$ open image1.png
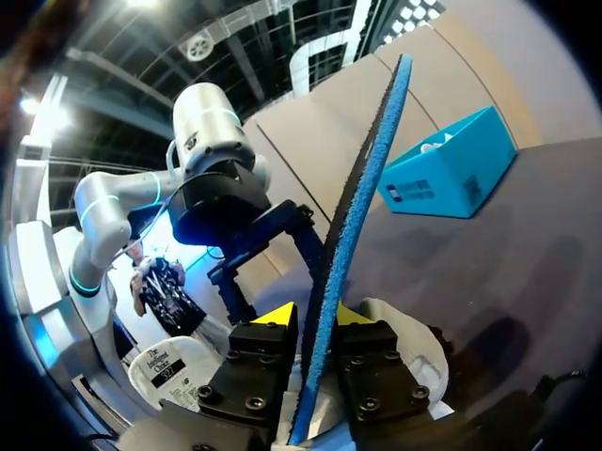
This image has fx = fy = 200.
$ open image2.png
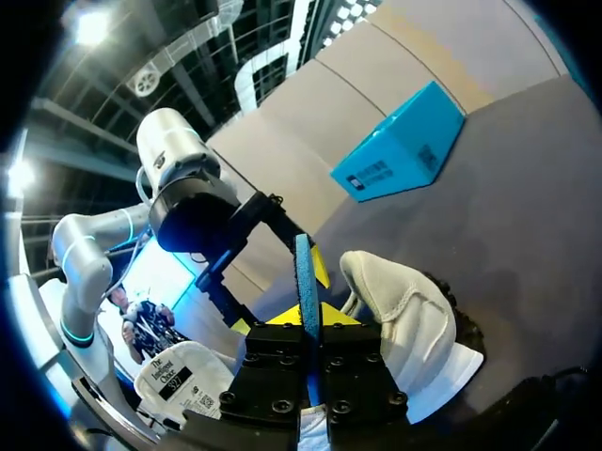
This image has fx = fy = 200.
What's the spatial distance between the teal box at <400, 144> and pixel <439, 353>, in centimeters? 33.8 centimeters
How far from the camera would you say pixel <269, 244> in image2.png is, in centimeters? 165.9 centimeters
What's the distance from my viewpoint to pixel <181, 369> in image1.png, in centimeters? 10.4 centimeters
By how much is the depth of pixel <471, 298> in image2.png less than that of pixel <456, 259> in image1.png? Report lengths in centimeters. 10.3 centimeters
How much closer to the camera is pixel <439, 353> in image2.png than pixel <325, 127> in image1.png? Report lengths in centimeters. 153.8 centimeters
